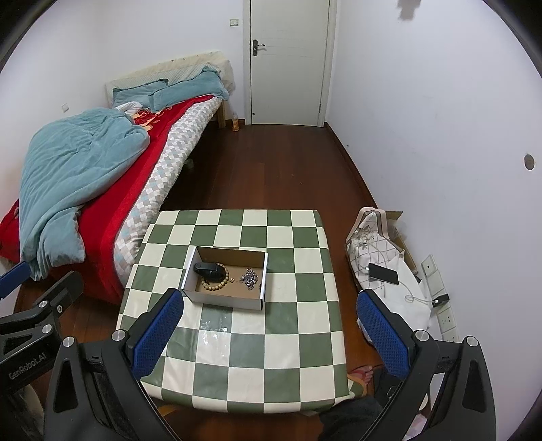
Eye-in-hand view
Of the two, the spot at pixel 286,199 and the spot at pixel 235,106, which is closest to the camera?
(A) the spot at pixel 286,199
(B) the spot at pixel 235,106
A
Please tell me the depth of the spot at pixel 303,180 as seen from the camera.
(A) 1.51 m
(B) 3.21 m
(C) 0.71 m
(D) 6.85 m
A
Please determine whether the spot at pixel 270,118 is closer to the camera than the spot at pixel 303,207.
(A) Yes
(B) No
B
